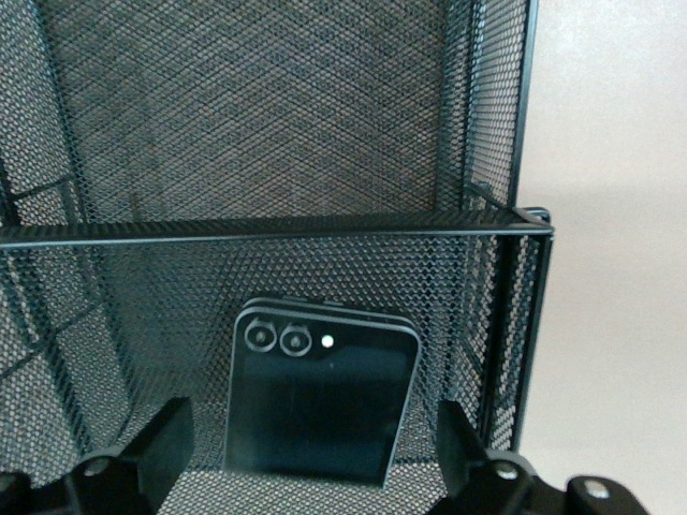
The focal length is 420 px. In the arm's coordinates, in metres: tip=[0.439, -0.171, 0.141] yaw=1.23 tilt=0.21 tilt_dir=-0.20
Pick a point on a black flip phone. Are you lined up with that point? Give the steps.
Black flip phone: pixel (319, 400)
Where the gripper would land: (319, 395)
Gap right in the image ≈ 0.000 m
Gap up in the image ≈ -0.003 m
Image right, in the arm's axes = (cos(yaw), sin(yaw)) = (cos(1.23), sin(1.23)) = (0.334, 0.942)
Image up, in the arm's axes = (-sin(yaw), cos(yaw)) = (-0.942, 0.334)
Move = gap right × image right + gap up × image up = 0.000 × (0.334, 0.942) + (-0.003) × (-0.942, 0.334) = (0.003, -0.001) m
New position = tip + move = (0.439, -0.171) + (0.003, -0.001) = (0.442, -0.172) m
Distance to move = √(0.003² + (-0.001)²) = 0.003 m
Lined up (within 0.02 m)? 0.003 < 0.02, so yes
